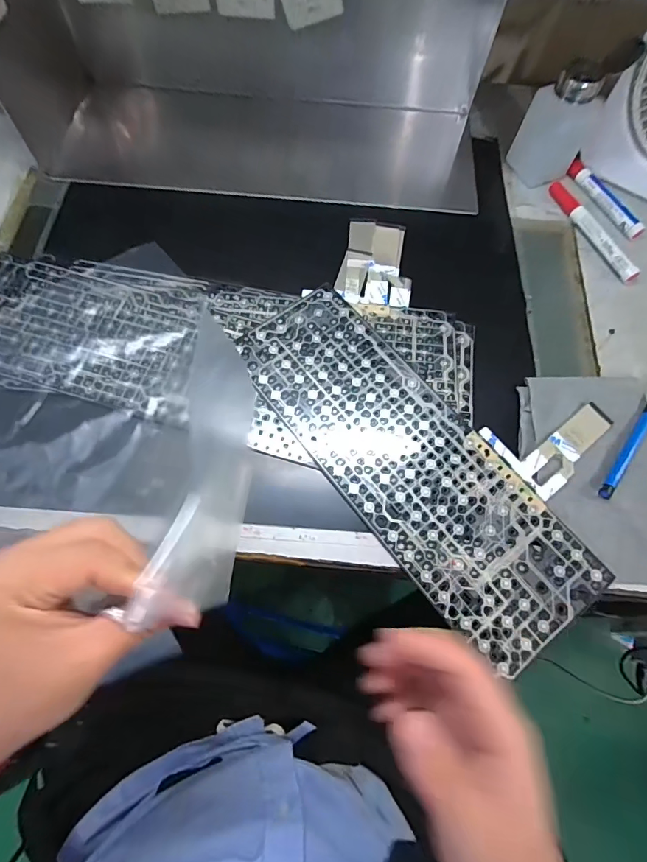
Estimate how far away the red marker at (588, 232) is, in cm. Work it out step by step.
Edges: (551, 183), (634, 280)
Physical span parallel to the image plane ≈ 13.7 cm
Span in the image = √((634 - 551)² + (280 - 183)²) = 128 px
Focal length ≈ 440 px
Depth = focal length · physical span / span in the image = 440 · 13.7 / 128 = 47.1 cm
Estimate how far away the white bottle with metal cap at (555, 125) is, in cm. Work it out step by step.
Edges: (589, 61), (526, 186)
Physical span parallel to the image plane ≈ 14.8 cm
Span in the image = √((589 - 526)² + (186 - 61)²) = 140 px
Depth = focal length · physical span / span in the image = 440 · 14.8 / 140 = 46.5 cm
